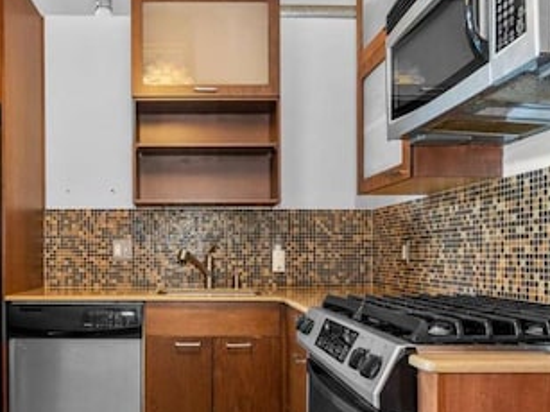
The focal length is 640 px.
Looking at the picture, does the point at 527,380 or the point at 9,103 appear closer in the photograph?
the point at 527,380

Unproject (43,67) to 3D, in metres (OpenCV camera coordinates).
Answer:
(-1.32, -0.79, 3.56)

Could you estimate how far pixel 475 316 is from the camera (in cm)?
161

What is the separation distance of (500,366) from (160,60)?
8.24 ft

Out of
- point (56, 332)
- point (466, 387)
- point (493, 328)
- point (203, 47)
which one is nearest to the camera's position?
point (466, 387)

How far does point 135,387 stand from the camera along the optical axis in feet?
9.38

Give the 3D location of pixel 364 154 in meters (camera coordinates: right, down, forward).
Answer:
(0.37, -0.21, 2.81)

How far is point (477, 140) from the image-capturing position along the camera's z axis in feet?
7.50

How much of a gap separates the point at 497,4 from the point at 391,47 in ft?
2.18

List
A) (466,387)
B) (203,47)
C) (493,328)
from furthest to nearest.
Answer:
(203,47), (493,328), (466,387)

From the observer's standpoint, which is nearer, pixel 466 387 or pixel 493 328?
pixel 466 387

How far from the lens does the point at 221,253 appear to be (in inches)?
142

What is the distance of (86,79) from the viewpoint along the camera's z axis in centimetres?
361

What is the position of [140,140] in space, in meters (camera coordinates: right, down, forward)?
(-0.75, -0.36, 3.49)

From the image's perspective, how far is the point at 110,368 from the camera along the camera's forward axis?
285 cm

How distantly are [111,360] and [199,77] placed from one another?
4.93 feet

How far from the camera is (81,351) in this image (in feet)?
9.30

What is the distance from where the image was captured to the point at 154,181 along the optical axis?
3.55 metres

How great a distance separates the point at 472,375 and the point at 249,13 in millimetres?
2530

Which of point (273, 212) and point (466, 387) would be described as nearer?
point (466, 387)

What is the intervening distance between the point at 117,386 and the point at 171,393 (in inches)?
9.9

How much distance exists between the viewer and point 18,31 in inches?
121

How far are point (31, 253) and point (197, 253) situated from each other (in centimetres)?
91
